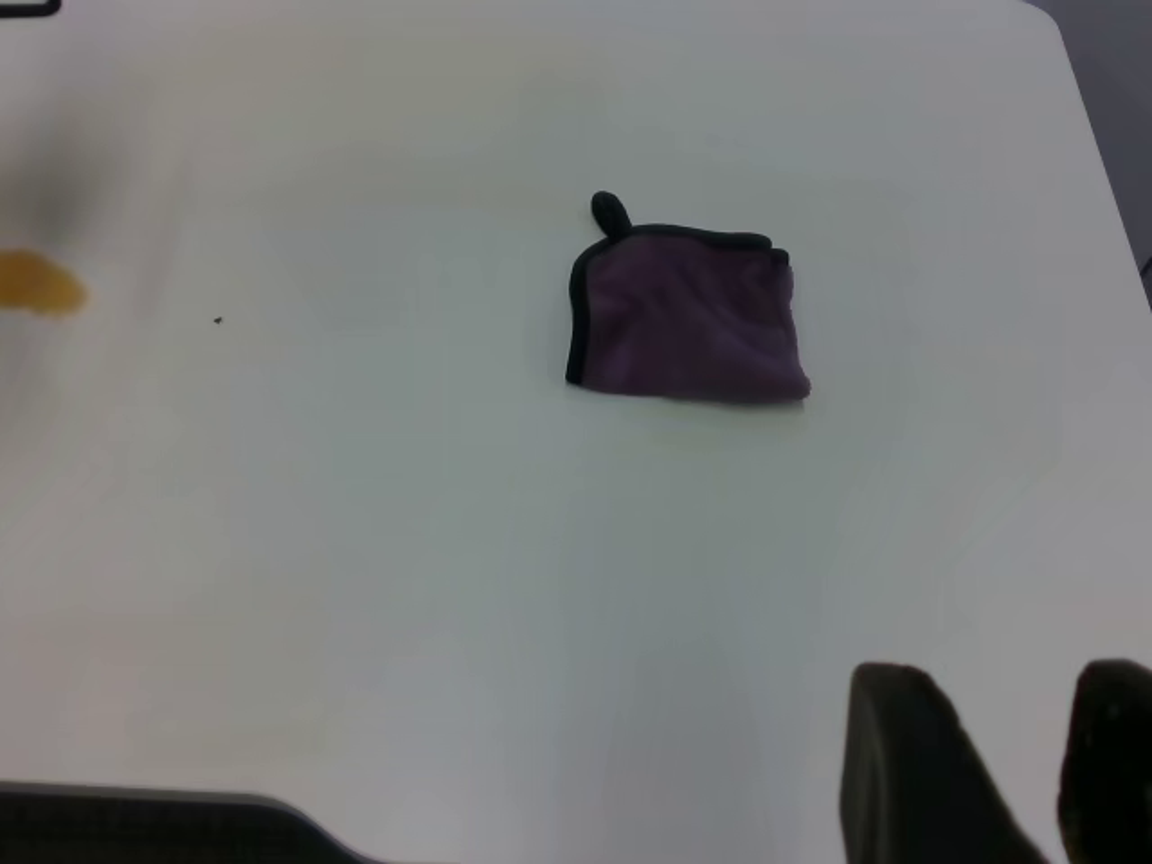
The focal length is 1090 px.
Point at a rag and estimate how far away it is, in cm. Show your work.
Position in the image: (693, 333)
Edge pixels: (568, 289), (791, 309)
Size in pixels = sqrt((791 - 568)^2 + (309 - 289)^2) = 224 px
Actual size ≈ 12.2 cm
Distance from the camera = focal length * actual size / size in pixels = 1090 * 12.2 / 224 = 59.4 cm
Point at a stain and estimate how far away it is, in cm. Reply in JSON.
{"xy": [36, 283], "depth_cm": 59.1}
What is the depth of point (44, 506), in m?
0.521
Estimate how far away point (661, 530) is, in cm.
53.5
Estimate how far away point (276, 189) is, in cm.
63.8
